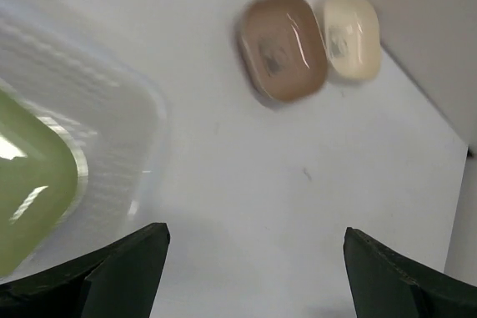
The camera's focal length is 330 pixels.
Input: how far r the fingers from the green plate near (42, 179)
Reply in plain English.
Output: roughly 20 cm
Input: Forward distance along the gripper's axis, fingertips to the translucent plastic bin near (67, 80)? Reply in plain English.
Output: It's 18 cm.
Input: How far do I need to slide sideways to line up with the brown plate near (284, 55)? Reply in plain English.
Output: It comes to 3 cm to the right.
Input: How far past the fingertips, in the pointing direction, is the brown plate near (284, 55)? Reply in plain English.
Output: It's 39 cm.
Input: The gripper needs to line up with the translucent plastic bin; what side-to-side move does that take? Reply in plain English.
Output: About 17 cm to the left, I think.
